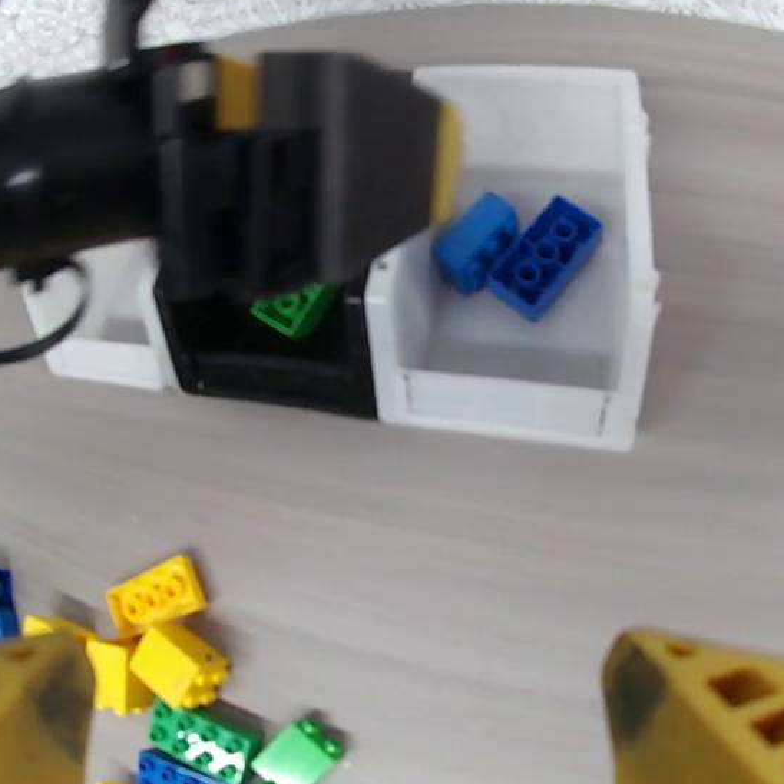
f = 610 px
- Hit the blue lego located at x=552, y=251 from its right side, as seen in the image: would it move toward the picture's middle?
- yes
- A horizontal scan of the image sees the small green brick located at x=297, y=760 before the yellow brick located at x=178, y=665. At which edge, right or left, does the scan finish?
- left
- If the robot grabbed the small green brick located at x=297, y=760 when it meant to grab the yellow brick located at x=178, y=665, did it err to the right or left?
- right
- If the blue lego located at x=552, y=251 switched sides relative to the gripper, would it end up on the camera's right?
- no
